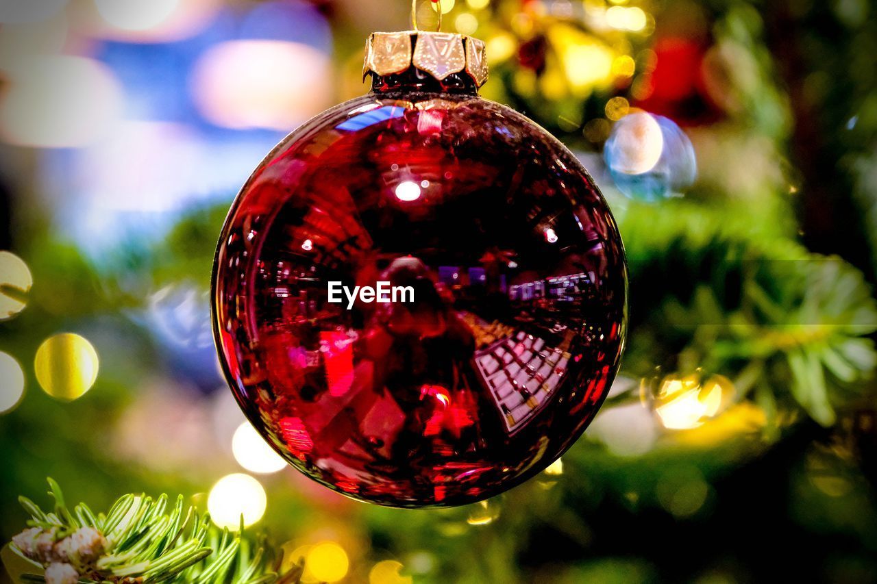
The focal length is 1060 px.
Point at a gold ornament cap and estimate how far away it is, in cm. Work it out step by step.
Location: (425, 55)
Edges: (366, 51), (486, 58)
Apparent size = sqrt((486 - 366)^2 + (58 - 51)^2) = 120 px
Physical size: about 2.1 cm
Distance from the camera = focal length * physical size / apparent size = 1060 * 2.1 / 120 = 18.6 cm
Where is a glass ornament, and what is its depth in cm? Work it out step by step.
Location: (440, 305)
Edges: (416, 505), (426, 35)
Apparent size = sqrt((426 - 416)^2 + (505 - 35)^2) = 470 px
Physical size: about 7.6 cm
Distance from the camera = focal length * physical size / apparent size = 1060 * 7.6 / 470 = 17.1 cm
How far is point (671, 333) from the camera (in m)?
0.259
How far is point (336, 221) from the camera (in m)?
0.168
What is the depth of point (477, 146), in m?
0.172
